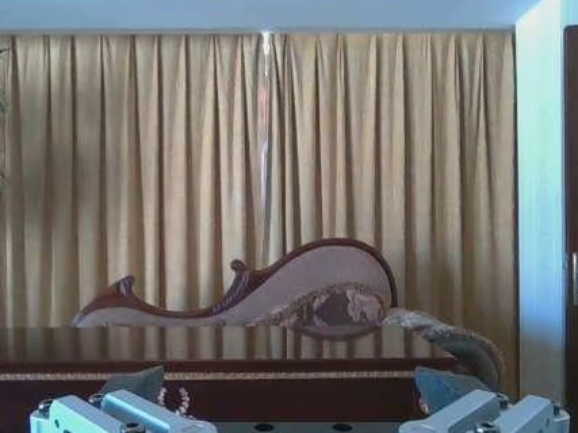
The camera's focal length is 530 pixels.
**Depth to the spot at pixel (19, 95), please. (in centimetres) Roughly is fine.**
322 cm

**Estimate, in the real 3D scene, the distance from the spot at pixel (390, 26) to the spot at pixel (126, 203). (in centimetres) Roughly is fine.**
186 cm

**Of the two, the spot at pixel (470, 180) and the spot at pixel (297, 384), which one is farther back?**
the spot at pixel (470, 180)

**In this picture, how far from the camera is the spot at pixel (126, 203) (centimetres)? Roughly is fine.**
323 cm

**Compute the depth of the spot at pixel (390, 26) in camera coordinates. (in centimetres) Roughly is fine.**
309 cm

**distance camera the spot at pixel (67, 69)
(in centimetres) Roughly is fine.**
325 cm

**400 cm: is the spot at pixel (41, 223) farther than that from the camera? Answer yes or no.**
no

